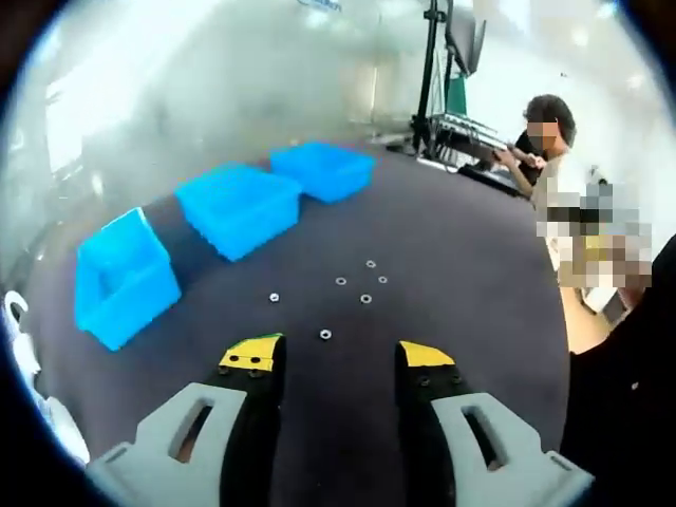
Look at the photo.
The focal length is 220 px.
Prompt: Looking at this photo, what's the depth of the dark table seen at (465, 243)?
Response: The dark table seen at (465, 243) sits about 28.3 cm away.

Prompt: Camera distance of the desk seen at (444, 232)?
Response: Maybe 29.9 cm.

Prompt: I need to know: is point (401, 56) over 200 cm from the camera? Yes or no?
Response: No.

